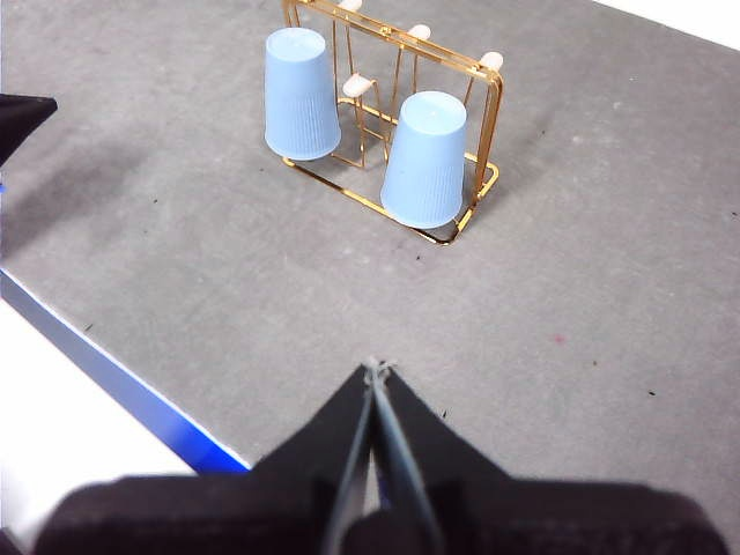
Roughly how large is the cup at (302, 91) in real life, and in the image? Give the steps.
Actual size ≈ 12.0 cm
Edges: (302, 28), (302, 160)
Size in pixels = 160 - 28 = 132 px
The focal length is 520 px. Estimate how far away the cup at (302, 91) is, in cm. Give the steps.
Depth = focal length · actual size / size in pixels = 520 · 12.0 / 132 = 47.3 cm
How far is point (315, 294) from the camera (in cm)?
51.9
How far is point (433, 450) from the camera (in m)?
0.088
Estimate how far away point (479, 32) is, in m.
0.726
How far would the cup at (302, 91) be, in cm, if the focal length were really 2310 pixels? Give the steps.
Depth = focal length · actual size / size in pixels = 2310 · 12.0 / 132 = 210.0 cm
